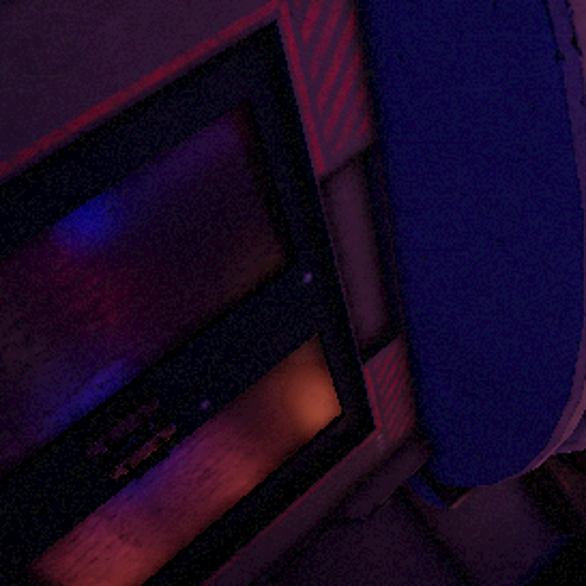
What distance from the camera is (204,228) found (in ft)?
9.75

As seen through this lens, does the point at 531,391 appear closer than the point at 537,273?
No

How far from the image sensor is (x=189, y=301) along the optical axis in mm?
3109

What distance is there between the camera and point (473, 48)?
240 cm

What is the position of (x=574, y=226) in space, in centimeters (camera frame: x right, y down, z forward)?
(103, -23, 248)

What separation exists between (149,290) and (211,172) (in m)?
0.55

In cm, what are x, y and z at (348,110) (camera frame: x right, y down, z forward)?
(25, -74, 300)

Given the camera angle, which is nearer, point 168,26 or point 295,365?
point 168,26

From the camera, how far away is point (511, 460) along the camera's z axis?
13.2 feet

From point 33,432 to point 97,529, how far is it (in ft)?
2.68

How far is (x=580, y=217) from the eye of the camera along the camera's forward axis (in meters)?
2.43

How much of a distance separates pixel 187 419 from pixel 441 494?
2.85m

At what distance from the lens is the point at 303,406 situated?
408 cm

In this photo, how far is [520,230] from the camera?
8.96 ft

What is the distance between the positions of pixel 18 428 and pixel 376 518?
865cm

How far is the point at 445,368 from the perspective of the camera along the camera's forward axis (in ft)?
13.2

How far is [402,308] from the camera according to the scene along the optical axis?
401 centimetres

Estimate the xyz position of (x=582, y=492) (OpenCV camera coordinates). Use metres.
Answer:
(4.81, 3.31, 10.65)

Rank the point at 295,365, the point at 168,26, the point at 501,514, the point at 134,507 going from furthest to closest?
1. the point at 501,514
2. the point at 295,365
3. the point at 134,507
4. the point at 168,26

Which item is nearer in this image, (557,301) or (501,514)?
(557,301)

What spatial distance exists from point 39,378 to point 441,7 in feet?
6.63

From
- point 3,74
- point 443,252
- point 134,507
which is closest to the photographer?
point 3,74

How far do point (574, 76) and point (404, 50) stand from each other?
0.74 m
